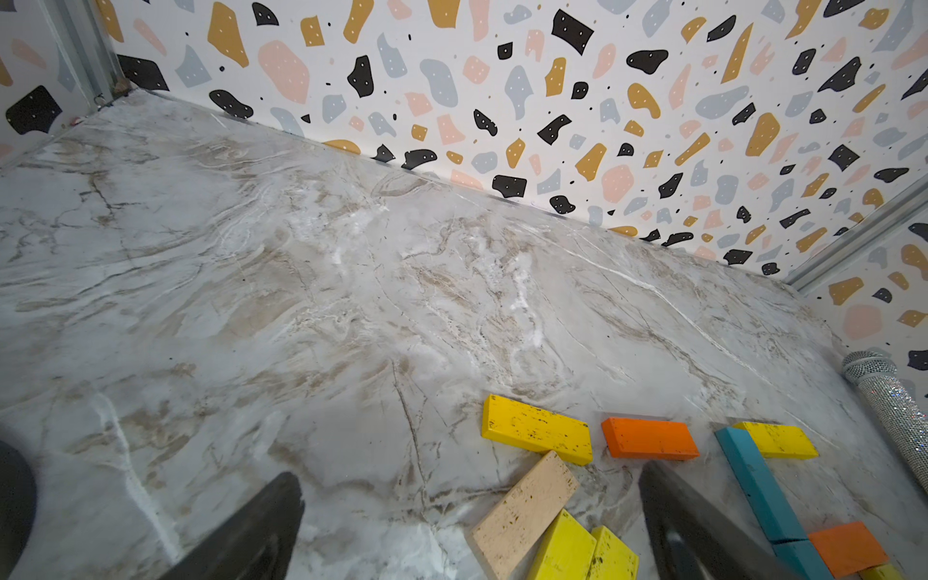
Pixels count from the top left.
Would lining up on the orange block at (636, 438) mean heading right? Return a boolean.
True
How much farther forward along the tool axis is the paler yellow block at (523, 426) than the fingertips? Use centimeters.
12
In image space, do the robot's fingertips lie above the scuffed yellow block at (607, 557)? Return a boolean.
True
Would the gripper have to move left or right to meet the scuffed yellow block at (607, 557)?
right
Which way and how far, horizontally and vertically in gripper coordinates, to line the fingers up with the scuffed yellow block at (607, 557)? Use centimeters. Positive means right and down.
+10, +15
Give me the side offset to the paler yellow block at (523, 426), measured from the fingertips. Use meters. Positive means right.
+0.05
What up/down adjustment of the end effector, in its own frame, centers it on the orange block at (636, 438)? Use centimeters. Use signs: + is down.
+14
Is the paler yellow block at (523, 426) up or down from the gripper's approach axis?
down
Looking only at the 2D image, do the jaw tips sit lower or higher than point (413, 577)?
Higher
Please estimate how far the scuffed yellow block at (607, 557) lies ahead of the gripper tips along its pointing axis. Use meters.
0.06
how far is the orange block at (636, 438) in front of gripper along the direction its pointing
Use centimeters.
14
